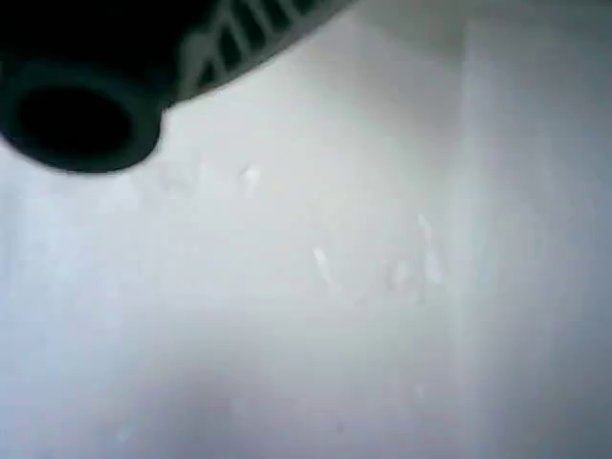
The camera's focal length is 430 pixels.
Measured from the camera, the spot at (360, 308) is 9.1 inches away.
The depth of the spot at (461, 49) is 7.8 inches.
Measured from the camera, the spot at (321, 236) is 8.6 inches away.
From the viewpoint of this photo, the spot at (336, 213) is 8.5 inches away.
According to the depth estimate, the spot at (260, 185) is 8.3 inches from the camera.
